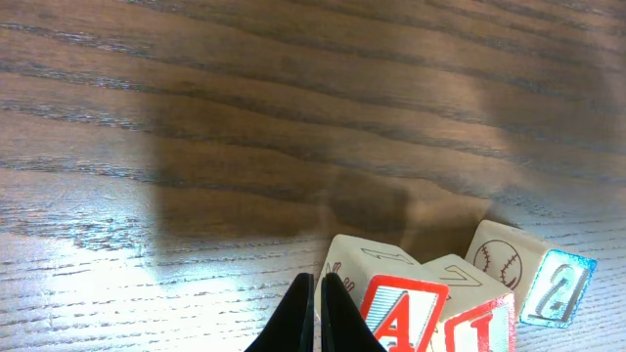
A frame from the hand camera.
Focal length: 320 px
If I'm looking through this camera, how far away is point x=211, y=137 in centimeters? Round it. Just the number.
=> 10
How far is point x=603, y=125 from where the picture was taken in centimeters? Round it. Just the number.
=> 15
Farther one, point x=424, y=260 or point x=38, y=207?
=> point x=424, y=260
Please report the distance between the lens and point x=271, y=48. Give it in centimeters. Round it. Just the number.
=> 10
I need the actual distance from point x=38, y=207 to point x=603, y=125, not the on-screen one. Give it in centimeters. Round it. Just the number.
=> 22
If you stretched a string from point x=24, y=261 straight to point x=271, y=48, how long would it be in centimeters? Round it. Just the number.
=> 9
